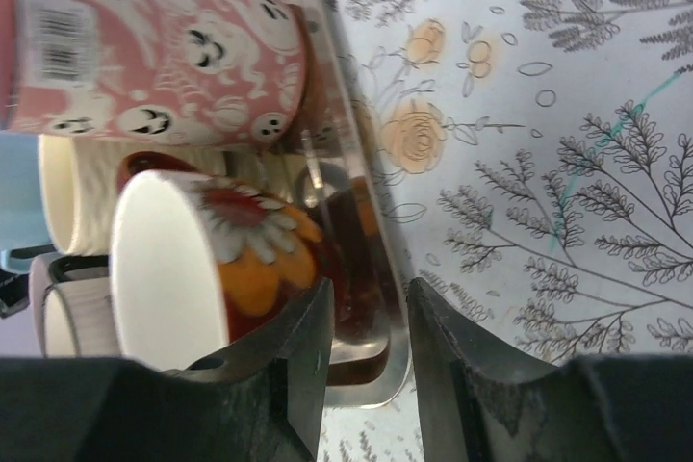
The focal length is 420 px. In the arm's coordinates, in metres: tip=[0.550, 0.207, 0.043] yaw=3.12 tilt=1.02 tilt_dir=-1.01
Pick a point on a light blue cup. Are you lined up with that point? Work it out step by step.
Light blue cup: pixel (1, 153)
Going straight down, the gripper lands at: (429, 273)
Gap right in the image ~ -0.269 m
Gap up in the image ~ 0.065 m
Image right, in the arm's axes = (cos(yaw), sin(yaw)) = (cos(3.12), sin(3.12)) = (-1.000, 0.022)
Image up, in the arm's axes = (-sin(yaw), cos(yaw)) = (-0.022, -1.000)
Move = gap right * image right + gap up * image up = -0.269 * (-1.000, 0.022) + 0.065 * (-0.022, -1.000) = (0.268, -0.071) m
Goal = tip + move = (0.550, 0.207) + (0.268, -0.071) = (0.818, 0.136) m
Length of the move = sqrt(0.268**2 + (-0.071)**2) = 0.277 m
Lined up (within 0.02 m)? 0.277 >= 0.02, so no
